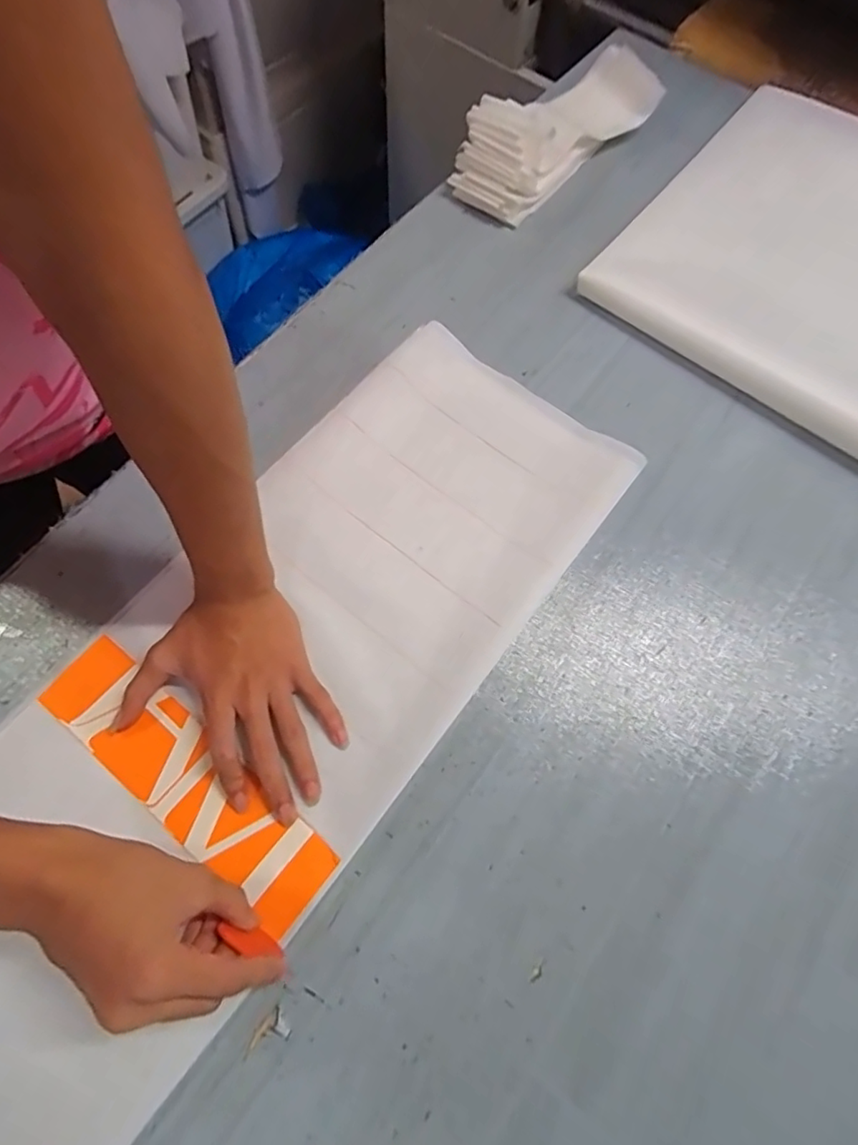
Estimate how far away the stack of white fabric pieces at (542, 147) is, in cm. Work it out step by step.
Endpoints: (453, 197), (633, 50)
Physical size ≈ 24.7 cm
Size in the image = sqrt((633 - 453)^2 + (197 - 50)^2) = 232 px
Focal length ≈ 570 px
Distance = focal length * physical size / size in the image = 570 * 24.7 / 232 = 60.7 cm
